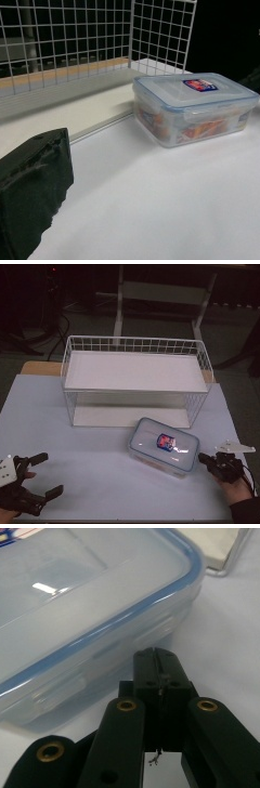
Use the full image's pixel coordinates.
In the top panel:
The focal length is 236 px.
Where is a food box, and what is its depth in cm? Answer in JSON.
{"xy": [193, 106], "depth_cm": 32.0}
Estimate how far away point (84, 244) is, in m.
0.200
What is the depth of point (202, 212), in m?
0.249
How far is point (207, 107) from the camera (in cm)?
33.1
